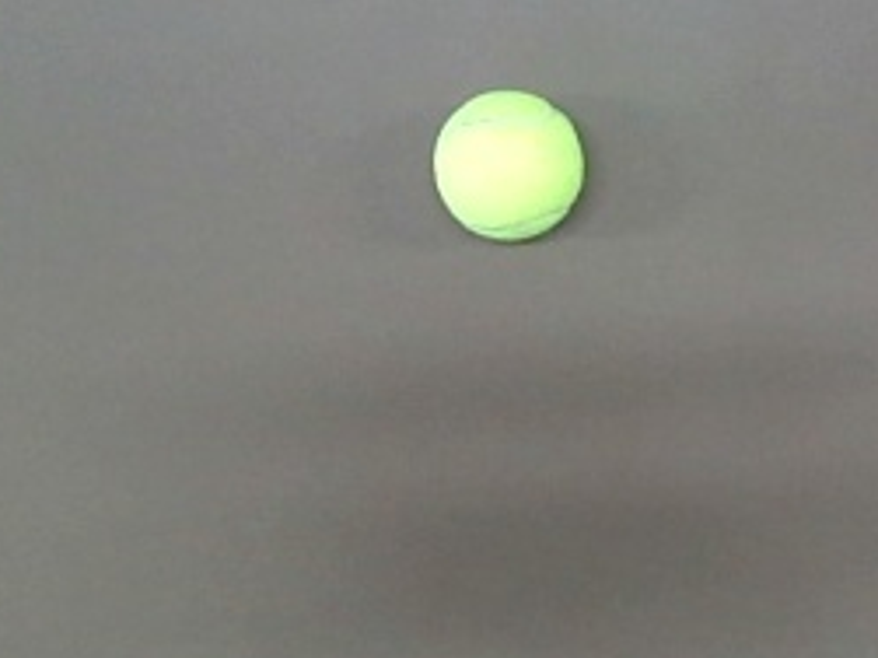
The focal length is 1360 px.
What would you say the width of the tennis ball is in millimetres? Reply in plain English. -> Probably around 68 millimetres.
